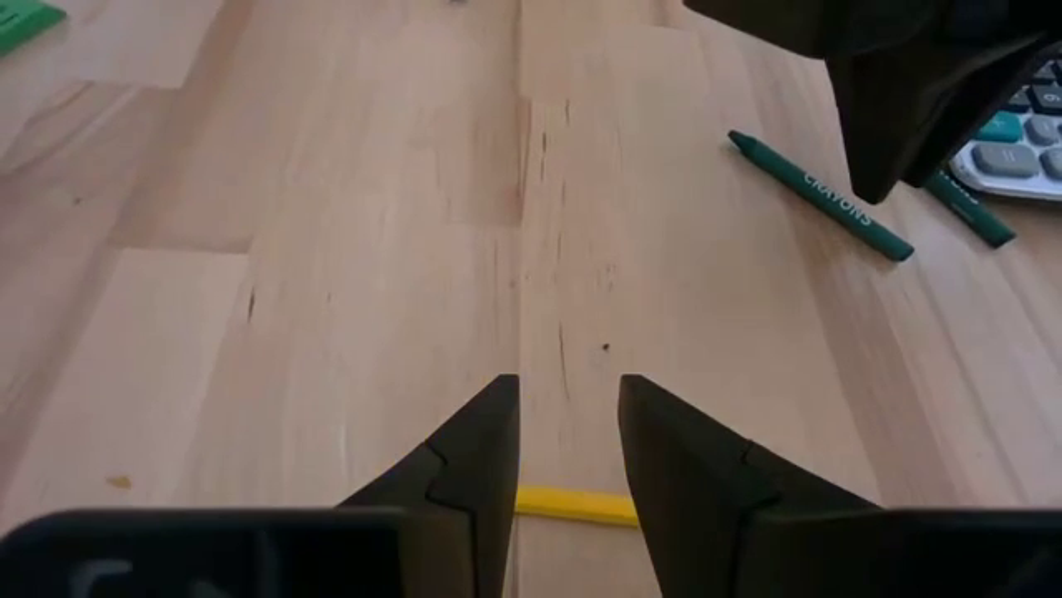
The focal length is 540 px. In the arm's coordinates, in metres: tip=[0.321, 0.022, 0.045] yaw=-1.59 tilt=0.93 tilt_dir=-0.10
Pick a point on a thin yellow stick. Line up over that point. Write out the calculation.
Thin yellow stick: pixel (571, 502)
Spot straight below the gripper: (542, 472)
Offset right in the picture: about 0.007 m
Offset up in the picture: about -0.009 m
Picture right, in the arm's axes = (cos(yaw), sin(yaw)) = (cos(-1.59), sin(-1.59)) = (-0.019, -1.000)
Picture up, in the arm's axes = (-sin(yaw), cos(yaw)) = (1.000, -0.019)
Move = offset right * picture right + offset up * picture up = 0.007 * (-0.019, -1.000) + (-0.009) * (1.000, -0.019) = (-0.009, -0.007) m
Goal = tip + move = (0.321, 0.022) + (-0.009, -0.007) = (0.312, 0.015) m
Length of the move = sqrt((-0.009)^2 + (-0.007)^2) = 0.011 m
Already lined up (within 0.02 m)? 0.011 < 0.02, so yes
